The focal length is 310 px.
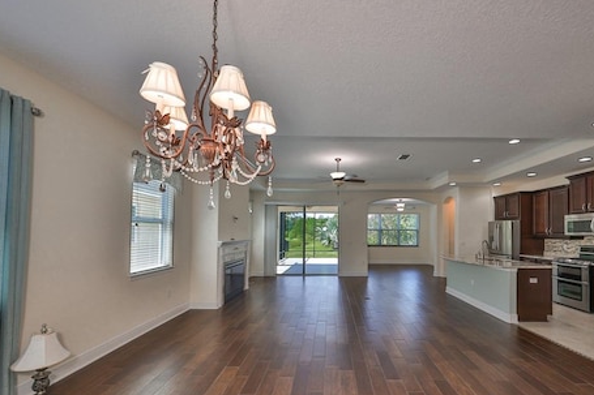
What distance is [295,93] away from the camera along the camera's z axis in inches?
120

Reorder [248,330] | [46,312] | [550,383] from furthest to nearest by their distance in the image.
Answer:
[248,330] → [46,312] → [550,383]

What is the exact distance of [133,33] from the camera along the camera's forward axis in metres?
2.31

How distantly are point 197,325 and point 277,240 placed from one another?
17.9ft

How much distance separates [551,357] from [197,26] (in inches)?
176

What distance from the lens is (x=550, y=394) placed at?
7.41 feet

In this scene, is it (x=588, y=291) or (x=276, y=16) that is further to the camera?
(x=588, y=291)

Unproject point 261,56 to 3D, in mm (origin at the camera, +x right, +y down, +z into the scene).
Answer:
(-233, -1030, 2491)

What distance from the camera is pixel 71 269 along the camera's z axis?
3170mm

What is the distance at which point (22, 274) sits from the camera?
260cm

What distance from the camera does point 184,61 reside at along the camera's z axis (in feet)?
8.65

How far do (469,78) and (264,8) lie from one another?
173cm

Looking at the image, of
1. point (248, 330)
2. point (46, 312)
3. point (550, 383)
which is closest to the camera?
point (550, 383)

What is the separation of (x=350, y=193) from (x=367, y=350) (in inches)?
265

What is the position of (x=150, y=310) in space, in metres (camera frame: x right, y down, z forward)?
(-1.96, 1.59, 4.44)

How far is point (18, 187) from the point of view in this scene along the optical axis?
2593 mm

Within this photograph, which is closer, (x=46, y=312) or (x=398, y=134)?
(x=46, y=312)

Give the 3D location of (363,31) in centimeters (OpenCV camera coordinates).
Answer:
(45, -105, 210)

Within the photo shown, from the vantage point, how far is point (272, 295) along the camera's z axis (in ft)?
22.4

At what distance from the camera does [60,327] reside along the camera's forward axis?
119 inches

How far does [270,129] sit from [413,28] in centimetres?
113

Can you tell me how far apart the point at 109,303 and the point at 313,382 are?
2460 mm

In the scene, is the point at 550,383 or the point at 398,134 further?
the point at 398,134
